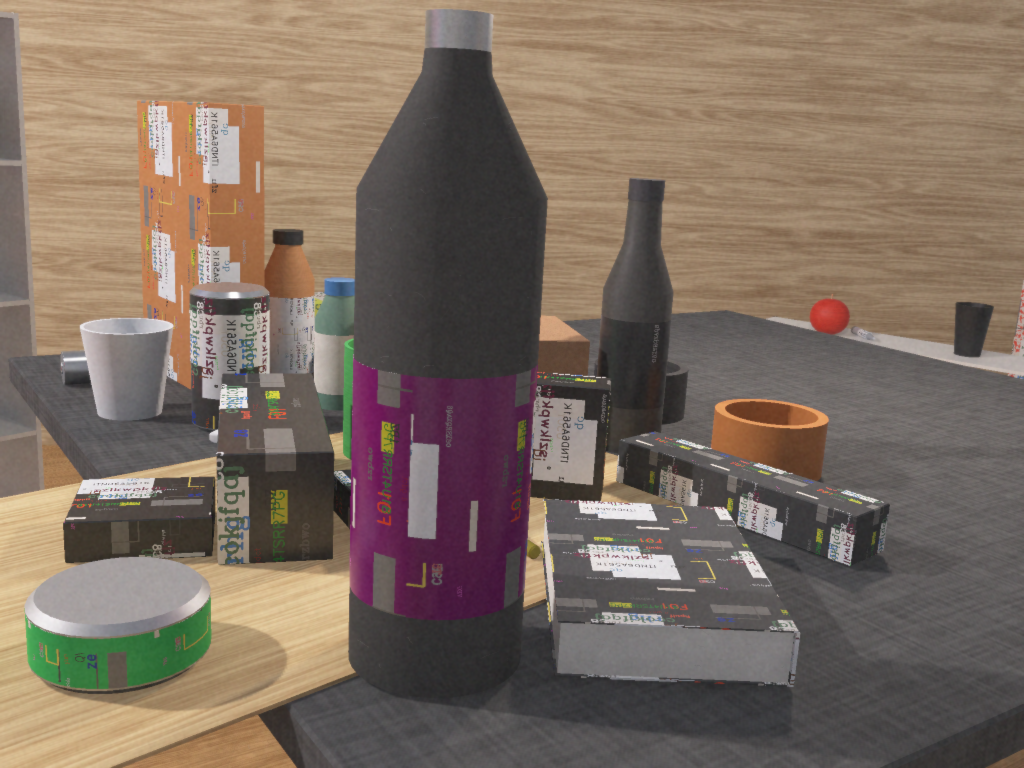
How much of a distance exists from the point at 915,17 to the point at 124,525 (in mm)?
3202

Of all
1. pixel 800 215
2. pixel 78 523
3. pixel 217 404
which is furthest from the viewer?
pixel 800 215

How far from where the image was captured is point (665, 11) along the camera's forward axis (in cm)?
312.4

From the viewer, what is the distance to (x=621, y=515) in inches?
25.97

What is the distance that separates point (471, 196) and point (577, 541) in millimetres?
249

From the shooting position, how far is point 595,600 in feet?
1.761

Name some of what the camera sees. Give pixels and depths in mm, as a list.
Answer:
- bottle (637,319): 871 mm
- can (118,625): 475 mm

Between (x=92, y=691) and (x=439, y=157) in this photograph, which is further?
(x=92, y=691)

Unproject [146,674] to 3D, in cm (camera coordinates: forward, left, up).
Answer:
(48.3, 16.9, -13.4)

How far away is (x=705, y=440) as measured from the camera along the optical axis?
0.954 metres

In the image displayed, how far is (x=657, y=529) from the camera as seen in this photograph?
63.9cm

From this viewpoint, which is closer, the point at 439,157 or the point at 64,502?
the point at 439,157

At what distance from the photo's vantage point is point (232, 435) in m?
0.648

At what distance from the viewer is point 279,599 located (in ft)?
1.926

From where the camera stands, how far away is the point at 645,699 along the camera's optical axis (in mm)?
507

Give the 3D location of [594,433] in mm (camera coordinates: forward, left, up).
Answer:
(755, -59, -36)

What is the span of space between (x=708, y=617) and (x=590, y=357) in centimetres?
77.4

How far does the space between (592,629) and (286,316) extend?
1.988ft
